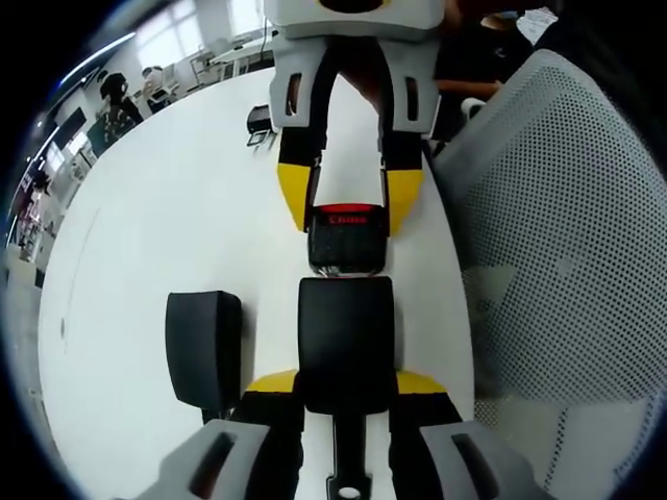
The surface at 437,184 sits 20.1 centimetres from the camera.
The Euclidean distance from the surface at 244,210 to the surface at 350,308 measures 13.3 centimetres.
The surface at 350,308 appears at a camera distance of 11.0 centimetres.
The direct distance between the surface at 437,184 and the surface at 183,259 works out to 25.4 centimetres.
The distance between the lens and the surface at 186,378 is 10.2 centimetres.
The surface at 258,223 sits 17.2 centimetres from the camera.
